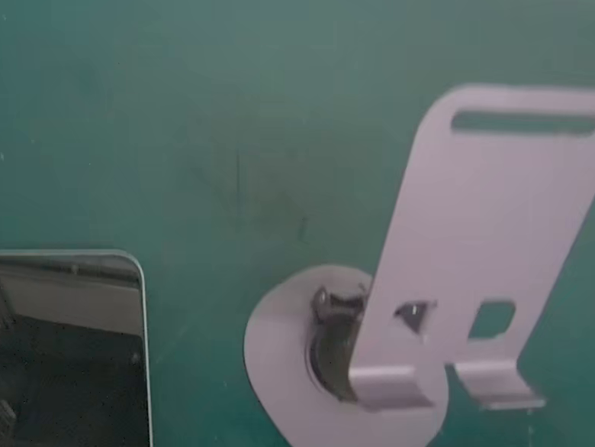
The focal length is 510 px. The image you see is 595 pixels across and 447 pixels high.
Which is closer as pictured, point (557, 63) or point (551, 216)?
point (551, 216)

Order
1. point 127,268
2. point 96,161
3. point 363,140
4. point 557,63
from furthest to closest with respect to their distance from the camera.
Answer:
1. point 557,63
2. point 363,140
3. point 96,161
4. point 127,268

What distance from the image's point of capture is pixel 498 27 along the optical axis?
1.289ft

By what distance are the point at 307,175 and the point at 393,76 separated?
0.312 ft

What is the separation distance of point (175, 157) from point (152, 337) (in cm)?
9.0

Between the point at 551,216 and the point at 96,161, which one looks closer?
the point at 551,216

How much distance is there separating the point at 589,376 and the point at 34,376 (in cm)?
24.3

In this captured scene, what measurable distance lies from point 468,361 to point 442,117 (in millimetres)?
77

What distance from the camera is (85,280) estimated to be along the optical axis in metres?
0.200

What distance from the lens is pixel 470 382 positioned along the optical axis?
0.572ft

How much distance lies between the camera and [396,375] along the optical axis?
0.165 meters

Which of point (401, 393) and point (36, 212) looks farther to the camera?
point (36, 212)

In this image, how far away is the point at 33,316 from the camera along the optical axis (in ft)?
0.602

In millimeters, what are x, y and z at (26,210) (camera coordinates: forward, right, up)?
(211, -122, 7)

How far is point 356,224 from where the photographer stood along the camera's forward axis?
27.0cm

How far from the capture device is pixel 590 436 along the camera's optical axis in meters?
0.252

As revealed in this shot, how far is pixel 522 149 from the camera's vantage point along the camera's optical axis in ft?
0.499

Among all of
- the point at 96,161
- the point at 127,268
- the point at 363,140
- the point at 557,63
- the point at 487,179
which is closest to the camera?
the point at 487,179

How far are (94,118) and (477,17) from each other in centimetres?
26.1

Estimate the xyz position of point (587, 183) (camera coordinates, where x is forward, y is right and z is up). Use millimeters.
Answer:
(165, 72, 8)

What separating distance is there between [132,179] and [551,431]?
20.9 centimetres

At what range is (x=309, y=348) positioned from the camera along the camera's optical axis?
0.223 meters

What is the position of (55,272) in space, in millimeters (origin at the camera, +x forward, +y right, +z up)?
(197, -101, -18)
